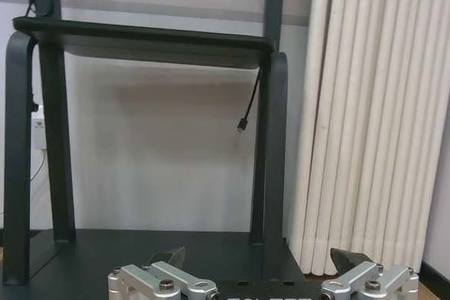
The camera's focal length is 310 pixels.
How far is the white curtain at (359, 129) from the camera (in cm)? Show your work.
Real size ~ 37.2 cm
Edge pixels: (300, 124), (441, 138)
Size in pixels = sqrt((441 - 300)**2 + (138 - 124)**2) = 142 px
Depth = focal length * real size / size in pixels = 310 * 37.2 / 142 = 81.2 cm
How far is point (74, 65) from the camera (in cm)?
84.6
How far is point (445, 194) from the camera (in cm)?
81.5
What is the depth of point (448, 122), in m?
0.81
